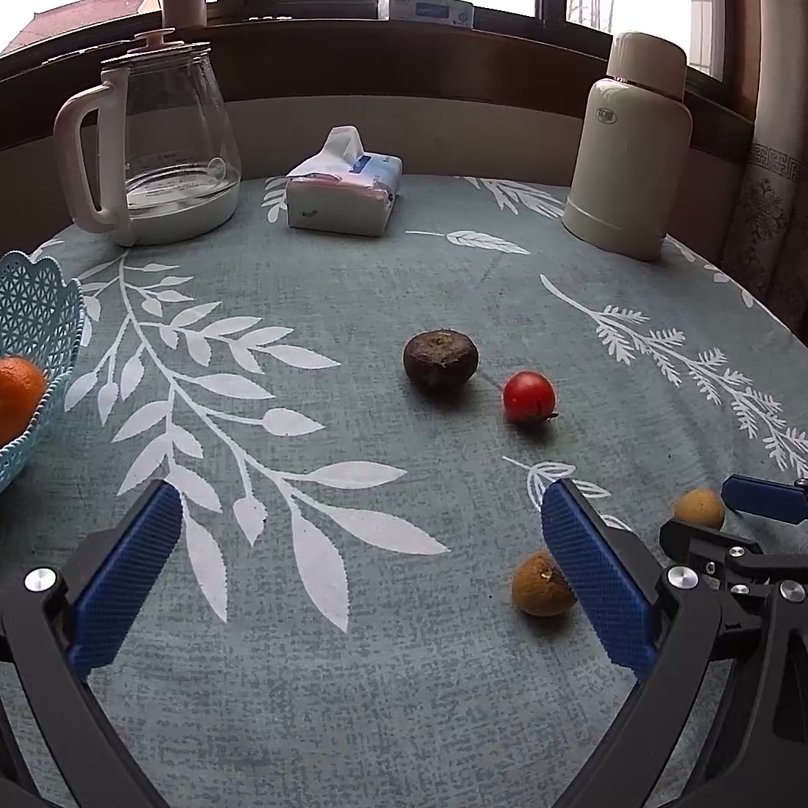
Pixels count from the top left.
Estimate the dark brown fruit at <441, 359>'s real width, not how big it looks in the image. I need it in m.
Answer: 0.039 meters
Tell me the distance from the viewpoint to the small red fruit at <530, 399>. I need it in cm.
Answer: 20.9 centimeters
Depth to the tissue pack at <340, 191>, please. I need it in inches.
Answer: 14.9 inches
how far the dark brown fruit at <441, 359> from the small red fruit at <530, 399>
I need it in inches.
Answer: 1.9 inches
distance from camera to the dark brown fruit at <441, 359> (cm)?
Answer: 22.4 centimeters
